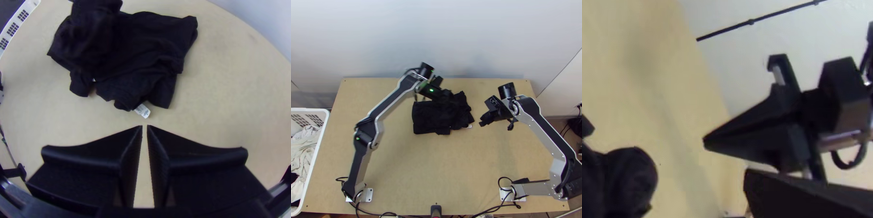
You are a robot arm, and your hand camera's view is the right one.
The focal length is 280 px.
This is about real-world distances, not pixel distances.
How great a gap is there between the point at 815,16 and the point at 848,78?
1.562 meters

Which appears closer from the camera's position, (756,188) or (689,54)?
(756,188)

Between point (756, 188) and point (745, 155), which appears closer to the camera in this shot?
point (756, 188)

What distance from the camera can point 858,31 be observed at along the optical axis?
156.6 cm

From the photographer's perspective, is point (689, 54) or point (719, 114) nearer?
point (689, 54)

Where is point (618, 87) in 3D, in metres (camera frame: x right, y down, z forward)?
(-0.142, -0.028, 0.347)

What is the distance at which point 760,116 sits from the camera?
24.8cm

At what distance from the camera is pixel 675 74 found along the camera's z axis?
0.500 meters

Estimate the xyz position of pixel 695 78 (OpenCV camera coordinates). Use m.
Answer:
(-0.066, -0.064, 0.572)

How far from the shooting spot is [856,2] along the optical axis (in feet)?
4.927

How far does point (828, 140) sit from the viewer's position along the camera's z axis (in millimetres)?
243

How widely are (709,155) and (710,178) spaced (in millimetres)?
46

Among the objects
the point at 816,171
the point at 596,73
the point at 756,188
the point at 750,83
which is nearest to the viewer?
the point at 756,188

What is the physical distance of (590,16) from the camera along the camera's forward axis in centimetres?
31.8

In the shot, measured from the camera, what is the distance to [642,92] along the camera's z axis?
1.293 feet

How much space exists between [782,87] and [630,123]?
8.09 inches

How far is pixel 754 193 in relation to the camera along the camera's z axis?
0.107 meters

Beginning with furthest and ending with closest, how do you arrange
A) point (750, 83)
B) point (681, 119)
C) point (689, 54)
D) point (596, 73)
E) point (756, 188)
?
point (750, 83) > point (689, 54) > point (681, 119) > point (596, 73) > point (756, 188)

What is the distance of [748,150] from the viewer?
0.249 m

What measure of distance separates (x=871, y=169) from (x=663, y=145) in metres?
1.744

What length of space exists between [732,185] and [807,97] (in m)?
0.434

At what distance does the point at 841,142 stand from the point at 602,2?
34.8 cm

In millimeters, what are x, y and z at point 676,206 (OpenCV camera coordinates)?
(-75, 153, 415)
